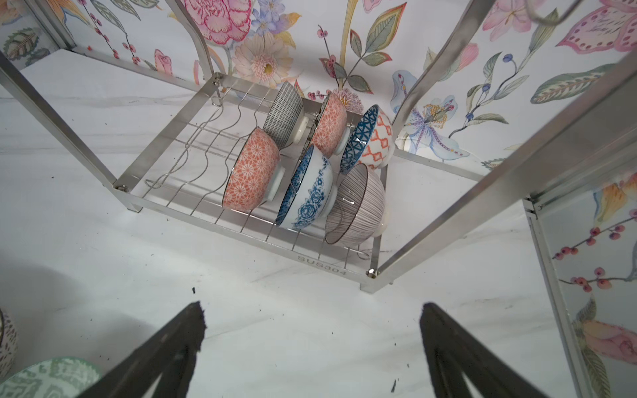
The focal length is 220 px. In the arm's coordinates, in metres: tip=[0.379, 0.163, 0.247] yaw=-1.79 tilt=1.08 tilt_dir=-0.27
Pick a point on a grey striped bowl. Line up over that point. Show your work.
Grey striped bowl: at (355, 217)
Going straight down, the gripper lands at: (288, 342)
Error right in the image: about 0.065 m
Error up in the image: about 0.107 m
Image right, in the arm's axes = (cos(yaw), sin(yaw)) = (cos(-1.79), sin(-1.79)) = (-0.217, -0.976)
Image up, in the arm's axes = (-sin(yaw), cos(yaw)) = (0.976, -0.217)
Move = error right * image right + error up * image up = 0.065 * (-0.217, -0.976) + 0.107 * (0.976, -0.217) = (0.090, -0.087) m
New position = tip + move = (0.379, 0.163) + (0.090, -0.087) = (0.469, 0.076) m
Distance to move = sqrt(0.090^2 + (-0.087)^2) = 0.125 m
Lined up to begin with (within 0.02 m)? 0.125 >= 0.02, so no
